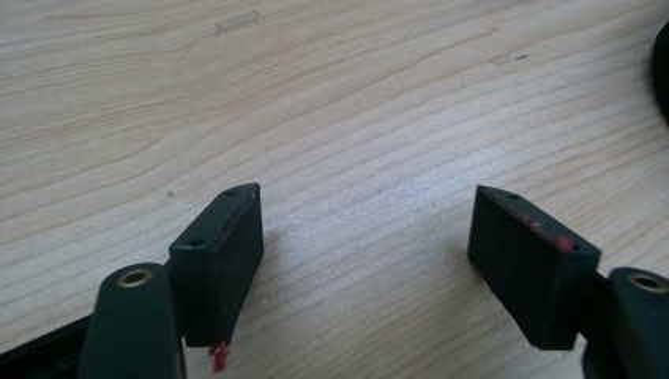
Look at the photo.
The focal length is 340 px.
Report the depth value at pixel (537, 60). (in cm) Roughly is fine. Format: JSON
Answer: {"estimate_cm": 15}
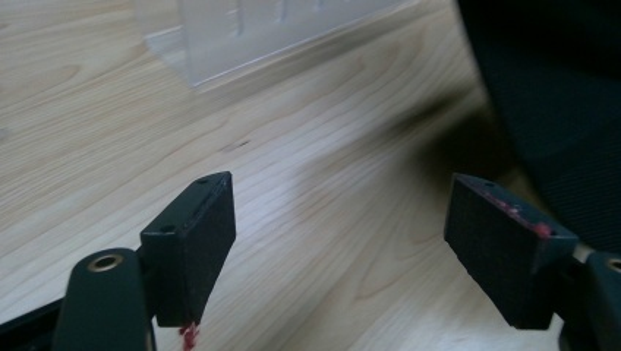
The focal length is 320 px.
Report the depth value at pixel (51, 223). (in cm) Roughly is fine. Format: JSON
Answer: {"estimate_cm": 15}
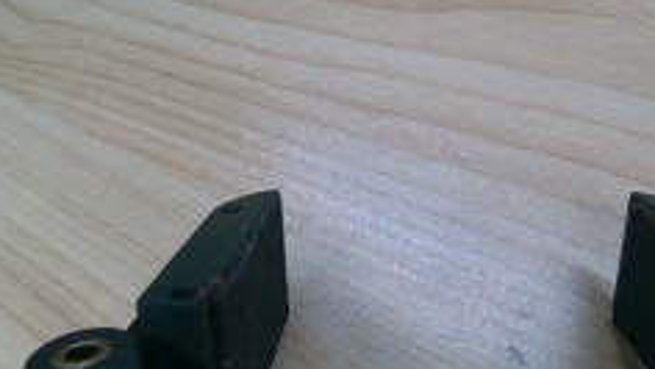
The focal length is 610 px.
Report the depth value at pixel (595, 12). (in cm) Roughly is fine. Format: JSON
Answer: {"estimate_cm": 14}
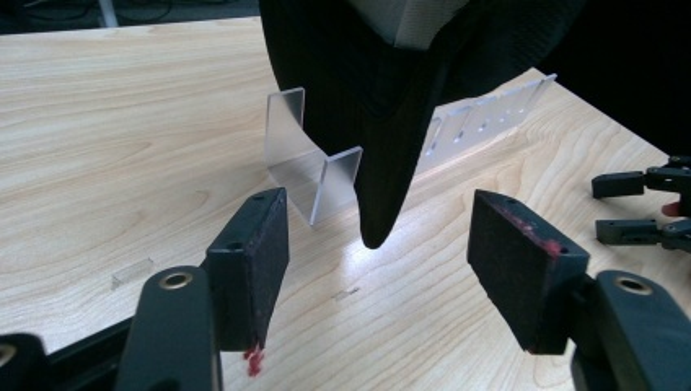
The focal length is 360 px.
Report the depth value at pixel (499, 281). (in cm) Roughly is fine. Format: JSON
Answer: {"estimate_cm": 9}
